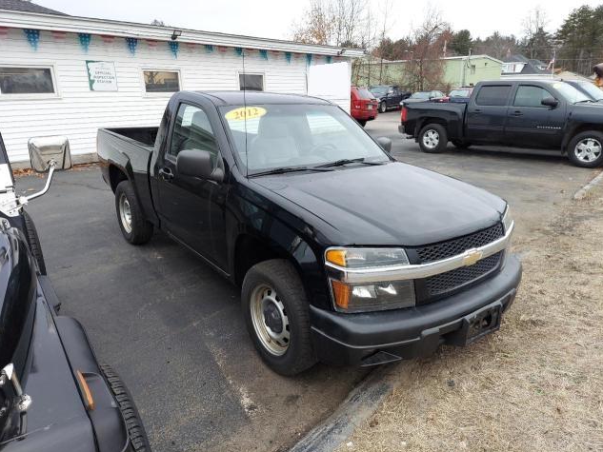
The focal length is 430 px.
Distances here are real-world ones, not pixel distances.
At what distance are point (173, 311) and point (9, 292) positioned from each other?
2.47 metres

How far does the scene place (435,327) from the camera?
241 centimetres

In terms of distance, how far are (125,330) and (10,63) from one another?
351 inches

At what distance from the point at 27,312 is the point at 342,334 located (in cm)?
146

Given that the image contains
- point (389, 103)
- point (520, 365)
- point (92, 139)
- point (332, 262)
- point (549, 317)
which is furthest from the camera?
point (389, 103)

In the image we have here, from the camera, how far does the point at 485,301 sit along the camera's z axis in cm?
265

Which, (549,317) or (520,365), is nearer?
(520,365)

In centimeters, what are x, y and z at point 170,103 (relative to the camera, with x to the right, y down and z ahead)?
(-128, -120, 425)

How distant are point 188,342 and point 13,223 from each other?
1.46m

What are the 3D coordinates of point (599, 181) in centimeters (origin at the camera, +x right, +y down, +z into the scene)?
(564, -85, 821)

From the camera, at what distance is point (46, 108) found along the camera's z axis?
10232mm

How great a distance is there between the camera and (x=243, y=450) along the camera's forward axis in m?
2.35

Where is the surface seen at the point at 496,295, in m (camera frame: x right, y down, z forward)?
(1.23, 0.44, 2.74)

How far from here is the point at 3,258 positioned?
1.56 m

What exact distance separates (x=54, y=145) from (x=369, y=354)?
2188 millimetres

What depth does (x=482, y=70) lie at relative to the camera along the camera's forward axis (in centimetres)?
4136

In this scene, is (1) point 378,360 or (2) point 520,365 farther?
(2) point 520,365

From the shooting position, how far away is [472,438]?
2334mm

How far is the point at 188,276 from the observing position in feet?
14.8

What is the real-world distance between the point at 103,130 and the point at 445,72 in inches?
1540

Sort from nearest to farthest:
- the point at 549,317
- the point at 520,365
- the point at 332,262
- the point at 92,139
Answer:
the point at 332,262, the point at 520,365, the point at 549,317, the point at 92,139

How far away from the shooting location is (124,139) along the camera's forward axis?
493 cm

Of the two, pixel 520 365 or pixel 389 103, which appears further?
pixel 389 103
